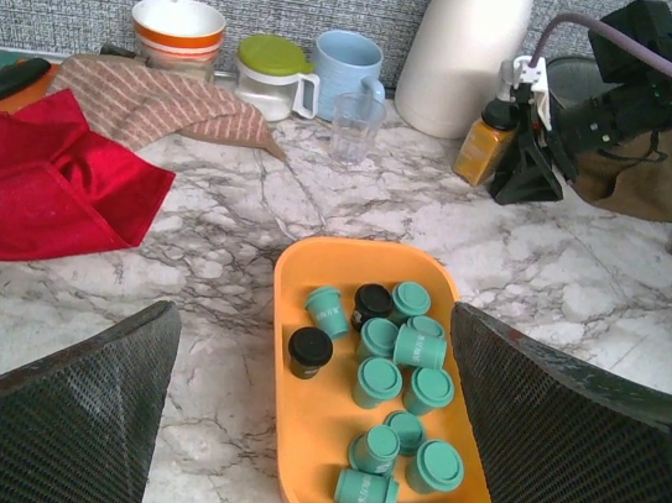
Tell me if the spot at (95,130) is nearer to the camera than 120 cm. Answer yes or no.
Yes
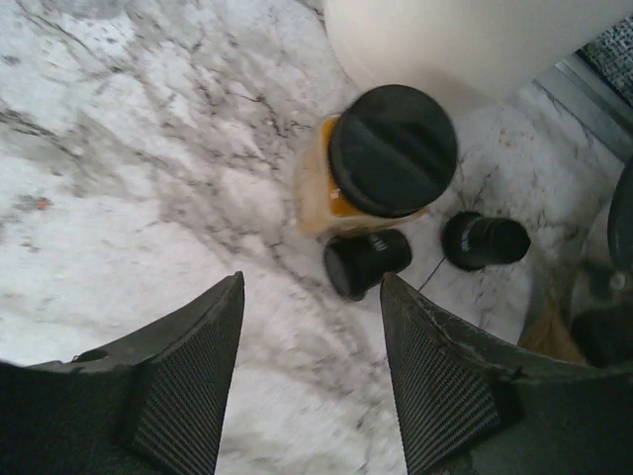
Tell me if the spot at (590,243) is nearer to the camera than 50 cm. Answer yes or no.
Yes
